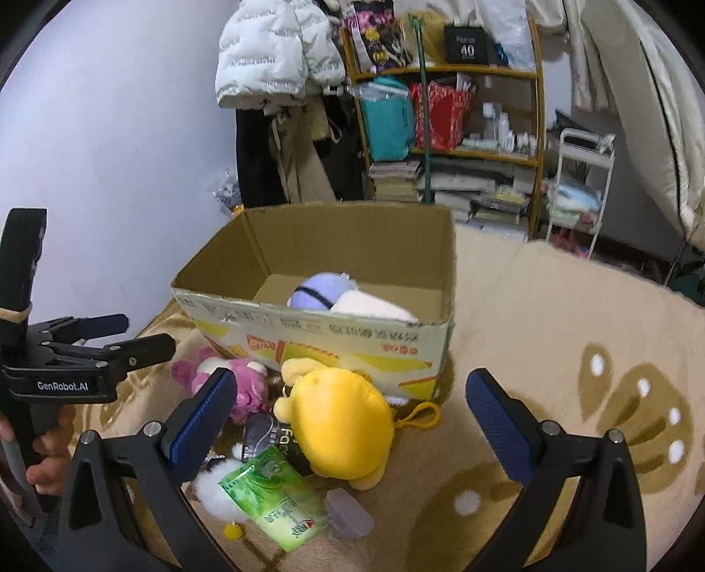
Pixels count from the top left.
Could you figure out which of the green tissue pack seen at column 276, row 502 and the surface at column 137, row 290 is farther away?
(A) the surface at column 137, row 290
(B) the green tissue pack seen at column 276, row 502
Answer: A
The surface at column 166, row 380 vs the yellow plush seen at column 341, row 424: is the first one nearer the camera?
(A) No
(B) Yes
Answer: A
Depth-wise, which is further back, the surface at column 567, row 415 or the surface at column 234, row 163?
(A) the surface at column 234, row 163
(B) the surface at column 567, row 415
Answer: A
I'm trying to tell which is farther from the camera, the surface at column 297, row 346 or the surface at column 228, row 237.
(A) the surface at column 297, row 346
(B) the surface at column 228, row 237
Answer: B
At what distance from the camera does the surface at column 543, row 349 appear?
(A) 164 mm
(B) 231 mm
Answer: B
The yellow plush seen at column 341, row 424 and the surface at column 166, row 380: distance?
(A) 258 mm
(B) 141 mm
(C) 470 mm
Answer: A
